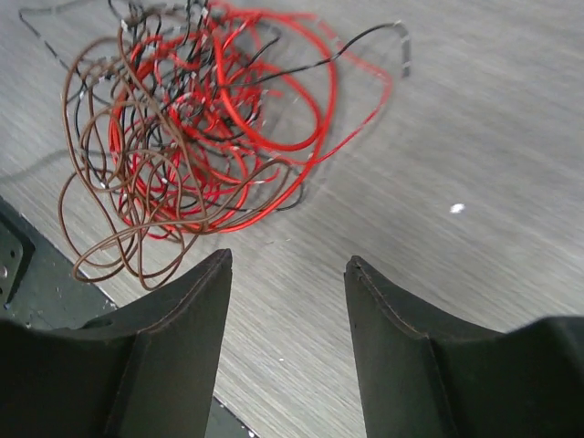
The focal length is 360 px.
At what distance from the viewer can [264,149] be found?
20.7 centimetres

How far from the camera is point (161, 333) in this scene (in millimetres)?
71

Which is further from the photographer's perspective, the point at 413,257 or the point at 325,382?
the point at 325,382

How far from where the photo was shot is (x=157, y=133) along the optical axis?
0.22 meters

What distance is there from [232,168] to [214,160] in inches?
0.52

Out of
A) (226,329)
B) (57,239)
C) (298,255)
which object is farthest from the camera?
(57,239)

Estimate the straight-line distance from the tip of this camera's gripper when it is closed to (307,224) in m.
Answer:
0.06

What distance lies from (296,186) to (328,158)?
0.079ft

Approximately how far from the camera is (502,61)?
160mm

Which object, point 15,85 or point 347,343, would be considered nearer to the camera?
point 347,343

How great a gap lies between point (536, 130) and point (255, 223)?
0.15 m

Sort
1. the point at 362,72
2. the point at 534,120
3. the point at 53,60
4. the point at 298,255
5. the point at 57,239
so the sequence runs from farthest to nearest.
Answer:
the point at 57,239 > the point at 53,60 > the point at 298,255 > the point at 362,72 > the point at 534,120

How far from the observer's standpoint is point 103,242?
242mm

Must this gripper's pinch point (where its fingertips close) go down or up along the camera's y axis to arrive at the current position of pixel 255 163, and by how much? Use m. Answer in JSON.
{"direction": "up", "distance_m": 0.050}

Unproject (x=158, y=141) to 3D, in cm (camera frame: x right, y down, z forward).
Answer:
(-8.4, -4.8, 22.1)

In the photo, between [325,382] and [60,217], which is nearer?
[325,382]

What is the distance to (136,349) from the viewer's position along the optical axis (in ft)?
0.20

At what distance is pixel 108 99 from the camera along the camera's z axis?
0.813 feet

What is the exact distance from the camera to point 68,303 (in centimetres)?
28.6

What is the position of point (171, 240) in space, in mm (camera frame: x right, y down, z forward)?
(-81, 14, 235)

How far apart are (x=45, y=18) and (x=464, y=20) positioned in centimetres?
28.6

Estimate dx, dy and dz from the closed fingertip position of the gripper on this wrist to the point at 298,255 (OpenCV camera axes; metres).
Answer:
(0.006, 0.003, 0.058)

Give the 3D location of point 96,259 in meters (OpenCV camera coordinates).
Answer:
(-0.150, 0.031, 0.271)

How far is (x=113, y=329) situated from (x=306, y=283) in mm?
147

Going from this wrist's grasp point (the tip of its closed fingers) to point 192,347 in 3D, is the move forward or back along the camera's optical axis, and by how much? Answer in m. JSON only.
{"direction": "back", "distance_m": 0.057}

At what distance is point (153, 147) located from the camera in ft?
0.73

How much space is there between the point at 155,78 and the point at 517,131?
19.6 cm
